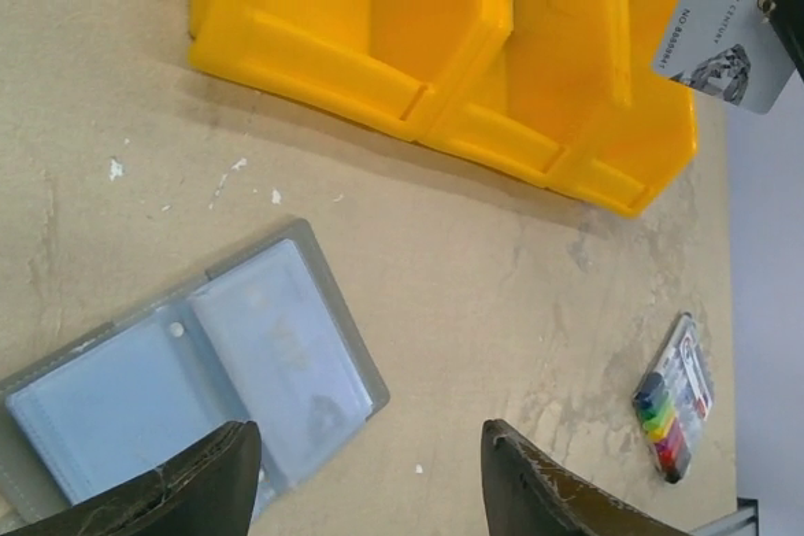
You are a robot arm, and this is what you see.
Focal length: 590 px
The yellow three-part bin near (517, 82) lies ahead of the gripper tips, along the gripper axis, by 30.1 centimeters.
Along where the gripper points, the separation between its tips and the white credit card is 16.6 centimeters.
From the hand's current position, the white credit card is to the right.
